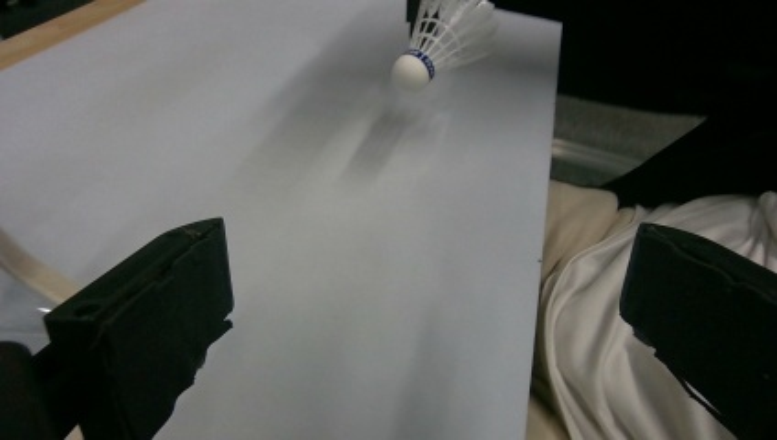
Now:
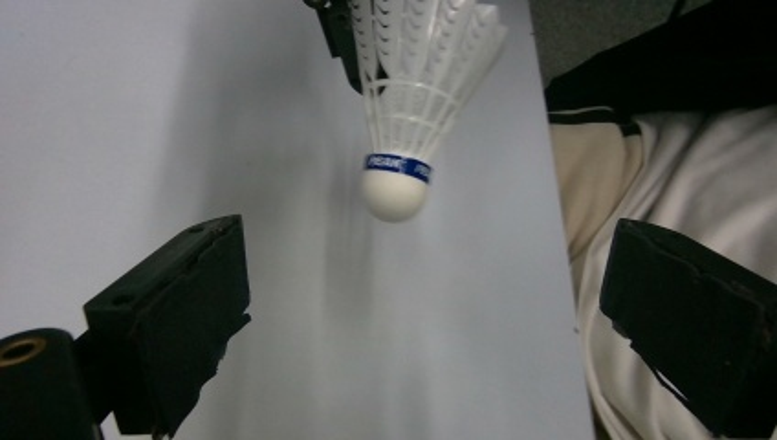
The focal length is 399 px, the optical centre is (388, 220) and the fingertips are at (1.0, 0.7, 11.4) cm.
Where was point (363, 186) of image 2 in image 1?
[395, 63]
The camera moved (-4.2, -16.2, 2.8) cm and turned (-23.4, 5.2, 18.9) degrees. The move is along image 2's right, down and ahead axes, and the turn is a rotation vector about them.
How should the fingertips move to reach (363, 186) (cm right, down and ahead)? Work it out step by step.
Match in image 1: (395, 63)
Lens distortion: small
Corrected for the turn = (395, 63) rotated by (23.4, -5.2, -18.9) degrees = (255, -161)
Parallax in y = -161 - 186 = -347 px
Pixels from centre = -161 - 220 = -381 px
Depth = (focal length × move down - pixels from centre × move ahead) / parallax = (399 × (-16.2) - (-381) × 2.8) / (-347) = (-6463.8 - (-1066.8)) / (-347) = -5397 / (-347) = 15.6 cm
Right of the camera = (x - centre x) × depth / focal length = (363 - 388) × 15.6 / 399 = -1.0 cm
Down from the camera = (y - centre y) × depth / focal length = (186 - 220) × 15.6 / 399 = -1.3 cm
Offset = (right, down, depth) - fingertips = (-1.0, -1.3, 15.6) - (1.0, 0.7, 11.4) = (-2.0, -2.0, 4.2) cm
Would closing now pinch that exact spot? no
